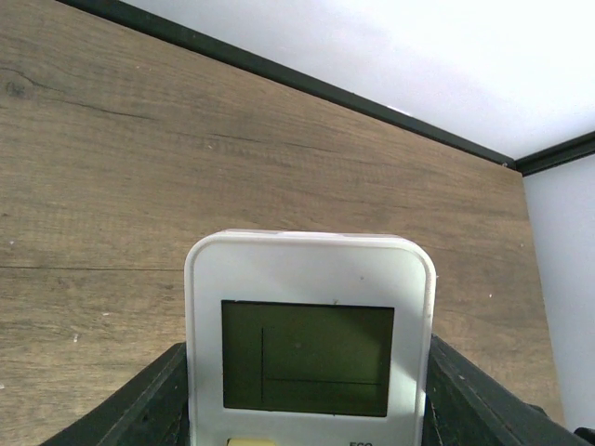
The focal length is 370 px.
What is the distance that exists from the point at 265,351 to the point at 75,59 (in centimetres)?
33.6

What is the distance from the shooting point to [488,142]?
25.21 inches

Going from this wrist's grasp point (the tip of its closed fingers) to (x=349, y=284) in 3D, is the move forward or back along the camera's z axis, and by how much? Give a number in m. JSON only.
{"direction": "back", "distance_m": 0.017}

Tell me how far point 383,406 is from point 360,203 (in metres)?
0.365

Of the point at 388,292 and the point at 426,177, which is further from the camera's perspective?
the point at 426,177

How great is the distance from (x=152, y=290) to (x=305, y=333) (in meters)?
0.248

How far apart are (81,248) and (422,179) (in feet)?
1.369

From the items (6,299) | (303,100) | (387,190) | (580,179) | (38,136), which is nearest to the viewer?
(6,299)

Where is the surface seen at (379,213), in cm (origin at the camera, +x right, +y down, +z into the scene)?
(9.7, -1.6, 44.9)

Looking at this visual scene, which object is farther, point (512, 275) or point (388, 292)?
point (512, 275)

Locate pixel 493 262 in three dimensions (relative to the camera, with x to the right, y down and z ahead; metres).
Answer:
(0.292, 0.055, 0.550)

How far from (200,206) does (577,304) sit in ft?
2.092

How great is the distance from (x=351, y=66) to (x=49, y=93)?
32.3 centimetres

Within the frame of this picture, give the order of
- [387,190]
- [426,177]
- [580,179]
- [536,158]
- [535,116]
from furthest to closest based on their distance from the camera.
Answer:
[536,158] > [580,179] > [535,116] > [426,177] > [387,190]

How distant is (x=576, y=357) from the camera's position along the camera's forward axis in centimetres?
59.5

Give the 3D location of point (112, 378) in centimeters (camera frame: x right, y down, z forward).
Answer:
(-13.9, 11.3, 26.6)

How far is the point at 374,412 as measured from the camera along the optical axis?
8.2cm

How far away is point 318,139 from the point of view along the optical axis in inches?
16.73

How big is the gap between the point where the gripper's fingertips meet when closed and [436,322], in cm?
40.8

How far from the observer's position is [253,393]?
82mm

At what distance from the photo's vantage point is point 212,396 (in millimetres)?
82

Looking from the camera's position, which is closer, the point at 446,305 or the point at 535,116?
the point at 446,305

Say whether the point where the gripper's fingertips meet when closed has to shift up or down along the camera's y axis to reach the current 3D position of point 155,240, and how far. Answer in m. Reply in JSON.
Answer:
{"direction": "up", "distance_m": 0.023}

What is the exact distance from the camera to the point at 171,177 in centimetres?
32.4

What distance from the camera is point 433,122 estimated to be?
57.4 centimetres

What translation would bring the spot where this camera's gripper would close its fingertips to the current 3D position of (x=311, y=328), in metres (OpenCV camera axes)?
(0.002, -0.012, -0.015)

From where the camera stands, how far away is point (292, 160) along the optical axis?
39.8cm
